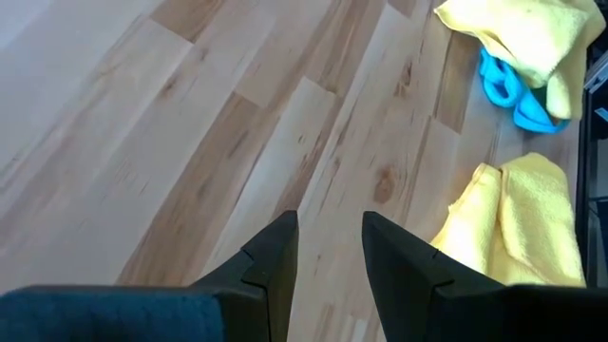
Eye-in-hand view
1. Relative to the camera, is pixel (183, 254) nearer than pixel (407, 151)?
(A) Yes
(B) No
A
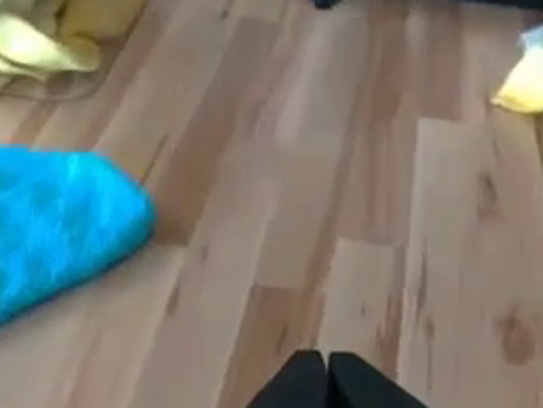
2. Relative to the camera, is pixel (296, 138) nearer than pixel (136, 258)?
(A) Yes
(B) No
B
